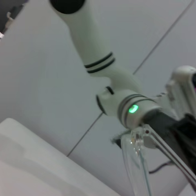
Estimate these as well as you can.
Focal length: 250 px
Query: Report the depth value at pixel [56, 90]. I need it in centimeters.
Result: 76.4 centimeters
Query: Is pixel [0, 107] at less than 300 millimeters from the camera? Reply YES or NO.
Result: NO
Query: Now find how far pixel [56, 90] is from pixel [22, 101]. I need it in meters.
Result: 0.111 meters
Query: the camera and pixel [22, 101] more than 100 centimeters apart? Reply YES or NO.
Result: NO
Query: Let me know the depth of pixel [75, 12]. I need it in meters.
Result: 0.375 meters
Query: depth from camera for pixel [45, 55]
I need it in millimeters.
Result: 747 millimeters
